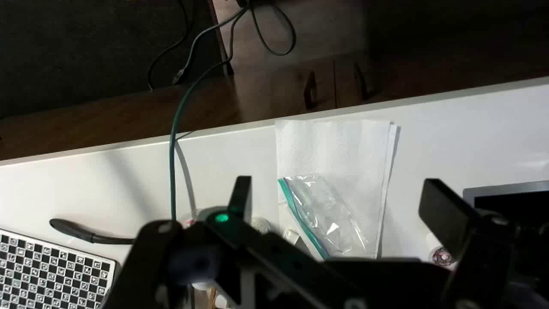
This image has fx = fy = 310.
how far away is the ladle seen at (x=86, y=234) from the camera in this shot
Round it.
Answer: 65 centimeters
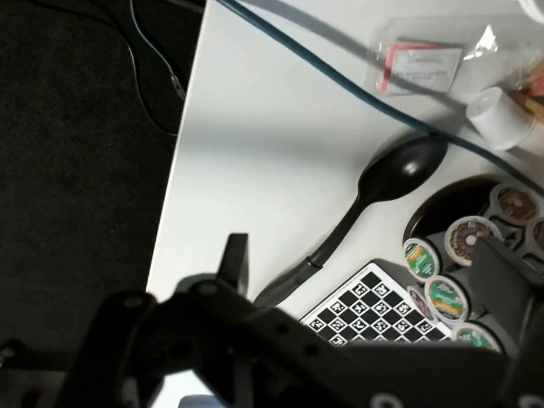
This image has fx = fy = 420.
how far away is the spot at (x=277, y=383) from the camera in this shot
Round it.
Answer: 8 centimeters
